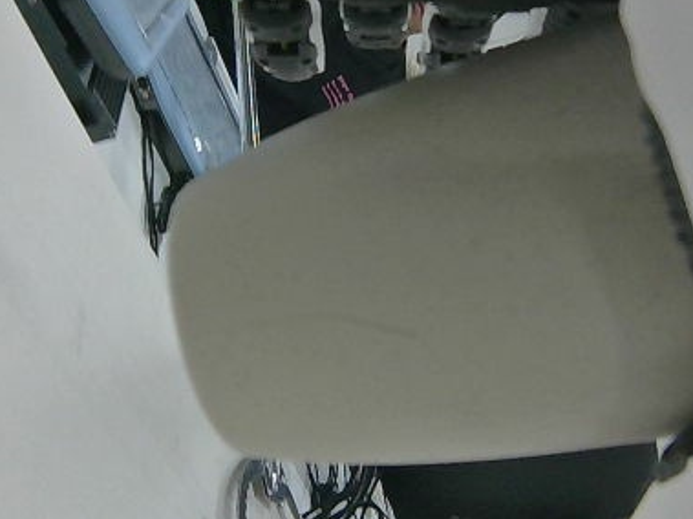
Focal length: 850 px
I need the actual distance from the spot at (370, 437) to the spot at (494, 229), not the on-screen one. Measure in cm. -> 3.7
The spot at (401, 198) to the spot at (79, 48), how far? Measure in cm. -> 50.4
Depth of the spot at (331, 245) from the viewer? Measure in cm. -> 11.7
What's the 3D distance the spot at (240, 329) to the spot at (331, 245)? Measure in cm. -> 2.0
Please report the distance between the lens and the spot at (240, 329). Measure in cm. -> 12.4
the spot at (401, 198) vs the spot at (79, 48), which is further away -> spot at (79, 48)
Could you check which is nearer to the camera, the spot at (370, 437) or the spot at (8, 282)? -> spot at (370, 437)
Tell me how far into the scene the spot at (494, 229) sits, measured from the camera. Measure in cm. -> 10.7
